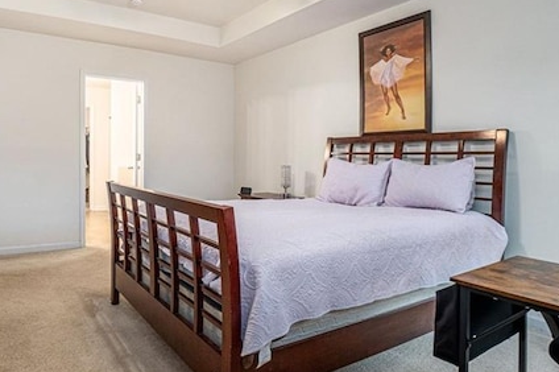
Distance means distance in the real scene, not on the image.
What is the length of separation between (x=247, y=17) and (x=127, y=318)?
3395 mm

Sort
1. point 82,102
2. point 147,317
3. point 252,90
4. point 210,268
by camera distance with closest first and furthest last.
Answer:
point 210,268 → point 147,317 → point 82,102 → point 252,90

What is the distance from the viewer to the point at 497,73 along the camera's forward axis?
3138 mm

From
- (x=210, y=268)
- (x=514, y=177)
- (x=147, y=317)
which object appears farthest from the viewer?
(x=514, y=177)

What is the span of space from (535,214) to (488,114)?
80cm

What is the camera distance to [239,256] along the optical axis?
1640 millimetres

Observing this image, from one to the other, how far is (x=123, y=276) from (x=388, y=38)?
3.13 m

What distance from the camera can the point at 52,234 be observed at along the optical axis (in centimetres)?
444

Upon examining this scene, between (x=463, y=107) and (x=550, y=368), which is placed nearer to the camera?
(x=550, y=368)

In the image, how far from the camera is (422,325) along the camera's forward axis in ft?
7.95

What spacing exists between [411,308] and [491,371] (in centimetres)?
54

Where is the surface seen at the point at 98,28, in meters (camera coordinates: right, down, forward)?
(-2.02, -1.75, 4.01)

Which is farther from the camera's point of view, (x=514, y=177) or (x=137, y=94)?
(x=137, y=94)

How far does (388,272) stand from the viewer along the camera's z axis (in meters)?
2.15

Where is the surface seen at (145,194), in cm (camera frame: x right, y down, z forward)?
(-77, 5, 216)

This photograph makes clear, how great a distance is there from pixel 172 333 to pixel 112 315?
37.5 inches

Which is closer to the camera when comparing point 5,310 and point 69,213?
point 5,310

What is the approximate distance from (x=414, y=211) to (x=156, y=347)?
1972 millimetres

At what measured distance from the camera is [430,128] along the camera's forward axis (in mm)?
3542

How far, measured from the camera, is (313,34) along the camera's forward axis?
177 inches

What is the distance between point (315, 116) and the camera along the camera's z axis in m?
4.59

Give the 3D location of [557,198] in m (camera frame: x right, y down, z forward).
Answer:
(1.85, 0.07, 2.91)

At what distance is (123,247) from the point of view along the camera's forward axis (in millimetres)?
2856
